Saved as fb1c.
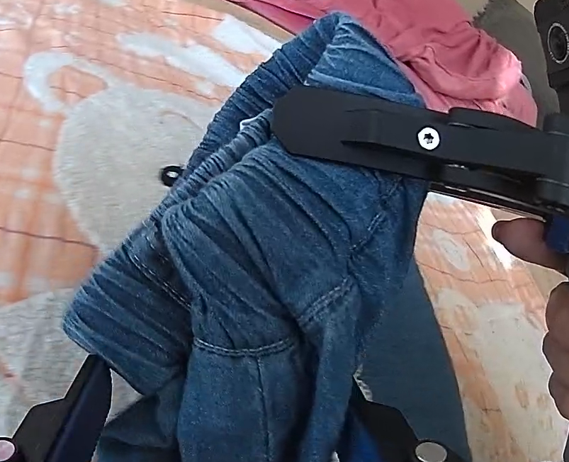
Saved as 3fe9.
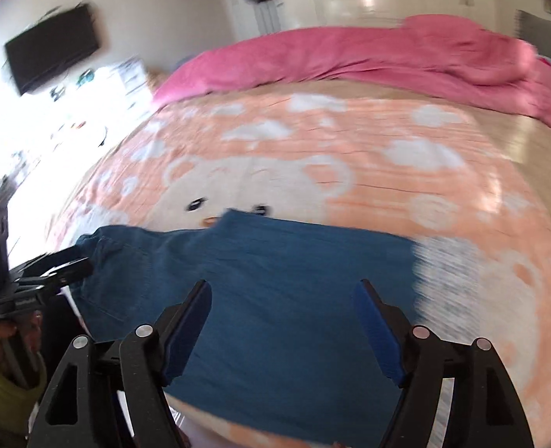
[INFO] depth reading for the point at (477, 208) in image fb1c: 665 millimetres.
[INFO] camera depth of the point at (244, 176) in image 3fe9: 389 millimetres.
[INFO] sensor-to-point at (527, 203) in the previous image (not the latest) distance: 94 millimetres.
